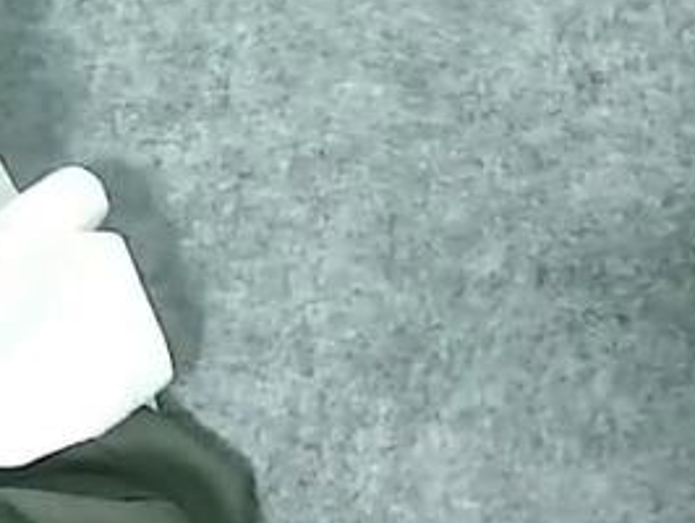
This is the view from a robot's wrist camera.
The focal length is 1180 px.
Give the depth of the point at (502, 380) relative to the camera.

22.4 centimeters

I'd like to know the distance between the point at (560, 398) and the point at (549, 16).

7.5 centimeters

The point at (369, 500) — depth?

22.4 centimeters

